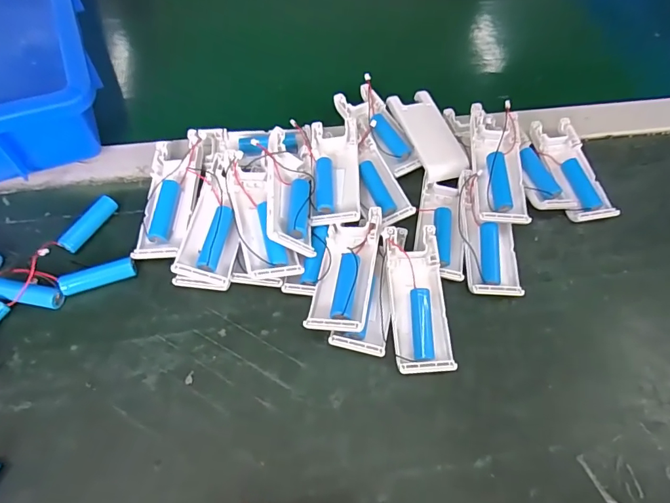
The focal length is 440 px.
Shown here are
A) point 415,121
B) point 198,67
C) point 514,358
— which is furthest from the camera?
point 198,67

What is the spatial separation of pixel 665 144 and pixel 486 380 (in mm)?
316

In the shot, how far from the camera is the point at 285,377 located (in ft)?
0.982

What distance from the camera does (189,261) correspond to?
315 millimetres

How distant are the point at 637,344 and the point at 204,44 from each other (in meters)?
0.738

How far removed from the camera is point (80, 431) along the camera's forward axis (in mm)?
275

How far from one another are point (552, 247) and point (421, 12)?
70.1 cm

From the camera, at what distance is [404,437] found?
0.284 meters

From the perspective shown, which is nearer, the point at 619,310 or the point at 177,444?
the point at 177,444

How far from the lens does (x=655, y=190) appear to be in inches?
15.71

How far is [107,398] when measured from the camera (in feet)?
0.934

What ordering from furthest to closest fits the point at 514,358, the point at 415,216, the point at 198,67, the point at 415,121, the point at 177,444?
the point at 198,67 > the point at 415,121 > the point at 415,216 > the point at 514,358 > the point at 177,444

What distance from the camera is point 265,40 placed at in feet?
2.660

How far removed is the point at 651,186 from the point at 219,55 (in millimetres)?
674

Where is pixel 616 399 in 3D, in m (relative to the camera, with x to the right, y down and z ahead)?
(0.194, 0.102, 0.305)

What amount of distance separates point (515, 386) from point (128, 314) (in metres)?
0.275

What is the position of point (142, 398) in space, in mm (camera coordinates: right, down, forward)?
(-125, 96, 288)

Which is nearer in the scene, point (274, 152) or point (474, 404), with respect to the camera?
point (474, 404)

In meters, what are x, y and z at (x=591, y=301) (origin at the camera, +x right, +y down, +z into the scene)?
(0.198, 0.039, 0.342)

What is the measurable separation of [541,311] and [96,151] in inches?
14.85

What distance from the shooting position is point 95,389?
11.28 inches

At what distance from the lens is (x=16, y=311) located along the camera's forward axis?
308 millimetres
